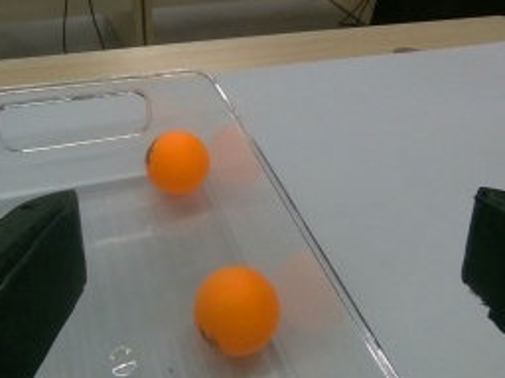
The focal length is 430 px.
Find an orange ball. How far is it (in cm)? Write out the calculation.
Position in the image: (237, 304)
Opposite edges: (206, 280), (268, 341)
Size in the image = √((268 - 206)² + (341 - 280)²) = 87 px
Physical size ≈ 3.9 cm
Depth = focal length × physical size / size in the image = 430 × 3.9 / 87 = 19.3 cm
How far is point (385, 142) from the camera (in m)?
0.348
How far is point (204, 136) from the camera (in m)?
0.330
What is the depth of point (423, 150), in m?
0.346
